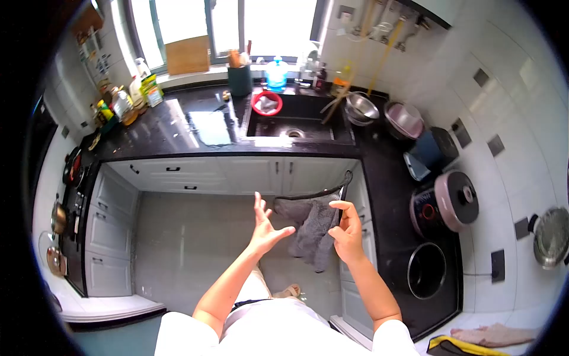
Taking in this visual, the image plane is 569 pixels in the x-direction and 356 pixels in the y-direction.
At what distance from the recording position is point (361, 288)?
13.36 inches

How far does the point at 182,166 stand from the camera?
992 mm

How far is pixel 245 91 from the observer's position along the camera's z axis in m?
0.982

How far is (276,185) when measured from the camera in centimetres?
124.4

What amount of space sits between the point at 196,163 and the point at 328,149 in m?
0.793

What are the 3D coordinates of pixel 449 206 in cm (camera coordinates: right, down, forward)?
(56.2, 9.6, 53.9)

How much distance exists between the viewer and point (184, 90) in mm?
981

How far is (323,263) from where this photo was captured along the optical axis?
406 millimetres

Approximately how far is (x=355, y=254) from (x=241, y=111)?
3.645ft

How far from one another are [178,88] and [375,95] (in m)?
1.491

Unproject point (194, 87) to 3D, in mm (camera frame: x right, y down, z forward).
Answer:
(-779, -666, 982)

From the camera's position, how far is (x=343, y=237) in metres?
0.321

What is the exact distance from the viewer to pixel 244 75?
92.1cm

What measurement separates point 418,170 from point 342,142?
0.456 meters

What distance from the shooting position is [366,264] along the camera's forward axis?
32.4 centimetres

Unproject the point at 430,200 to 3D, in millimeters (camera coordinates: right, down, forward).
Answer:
(542, 83, 647)
